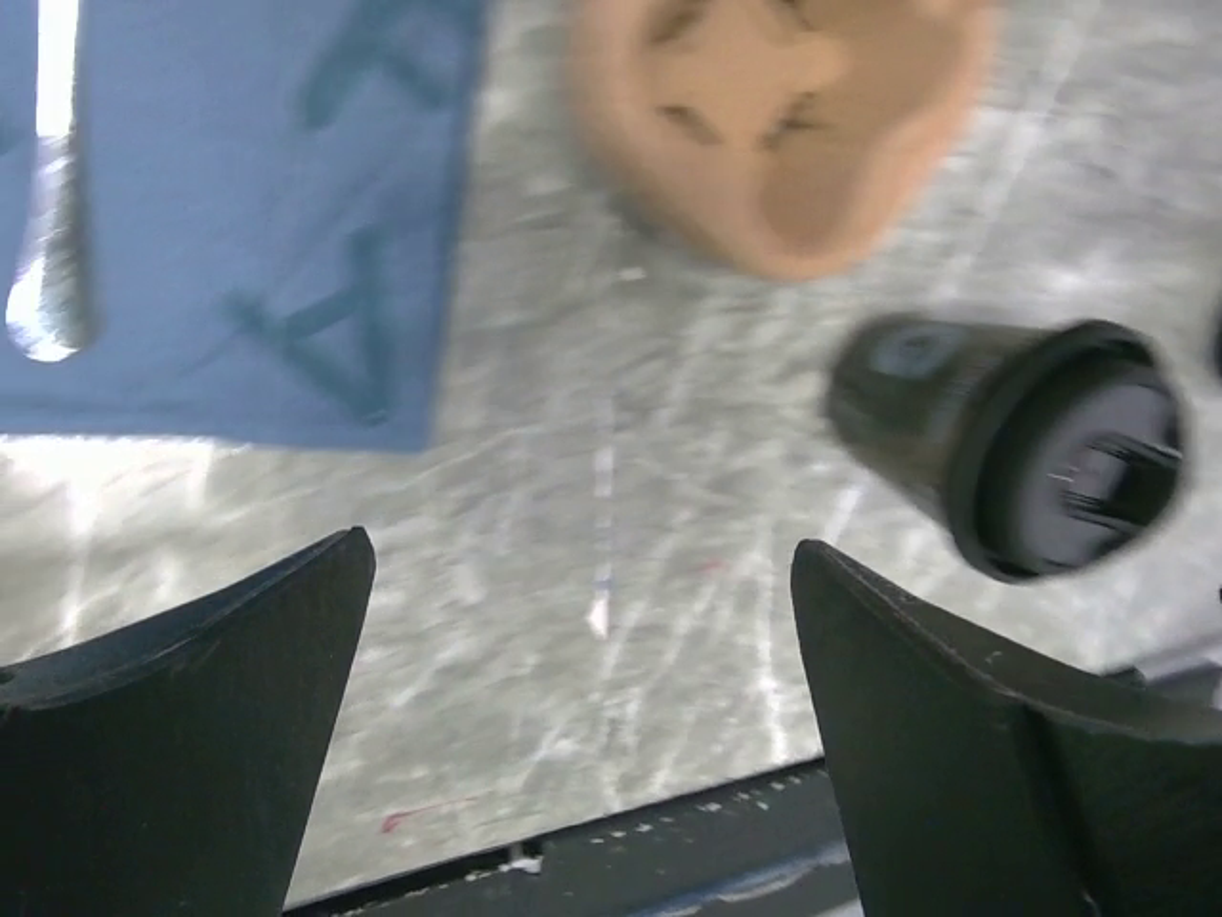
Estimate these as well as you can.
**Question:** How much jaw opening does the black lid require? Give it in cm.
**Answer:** 7.1

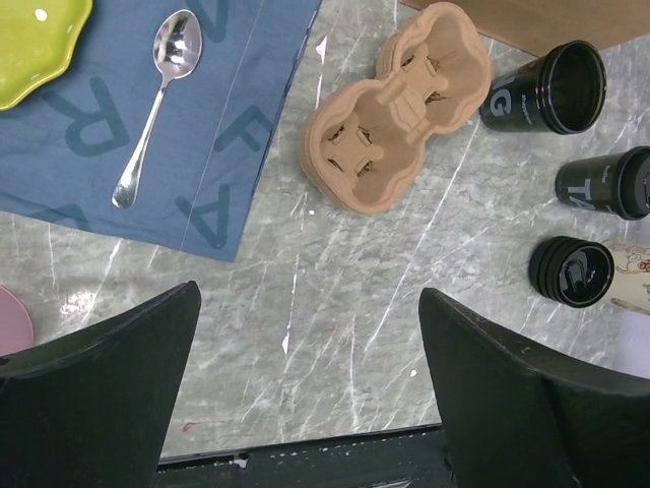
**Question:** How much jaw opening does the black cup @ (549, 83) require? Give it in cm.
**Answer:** 8.3

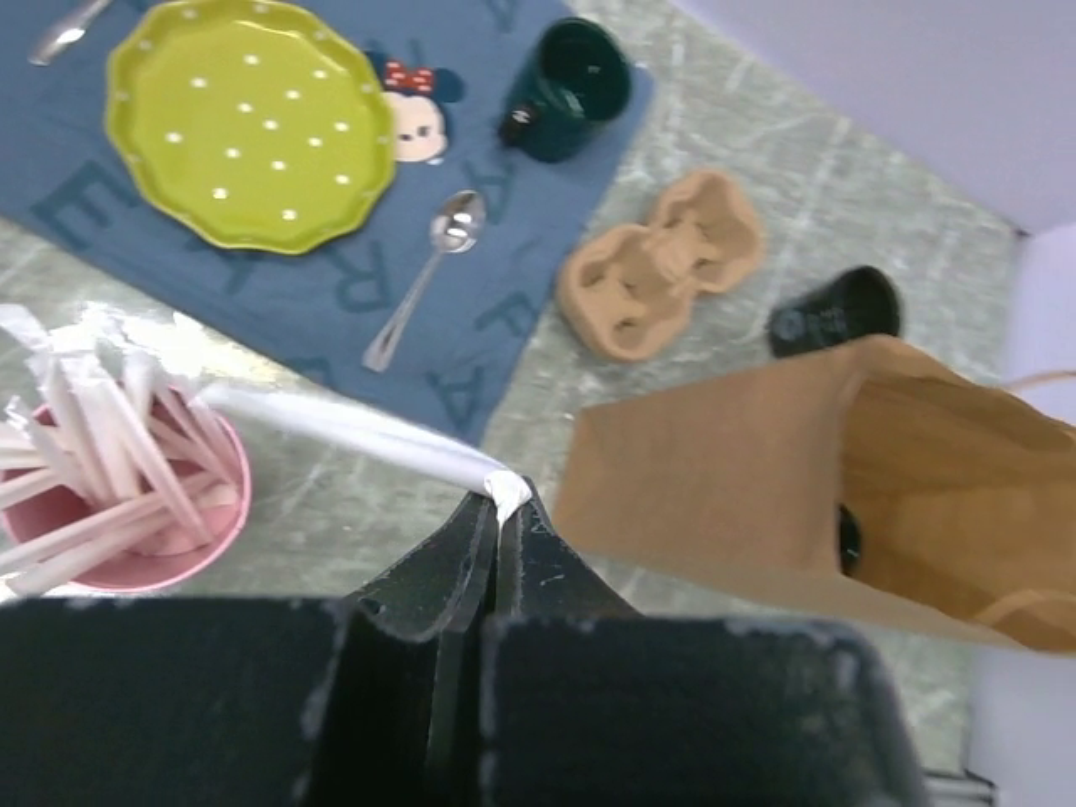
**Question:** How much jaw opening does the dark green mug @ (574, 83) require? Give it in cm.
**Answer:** 8.3

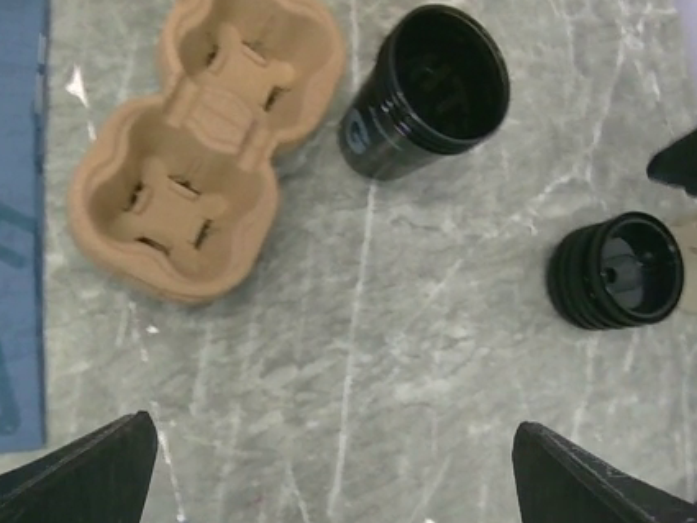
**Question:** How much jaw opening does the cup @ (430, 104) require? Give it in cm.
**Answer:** 8.4

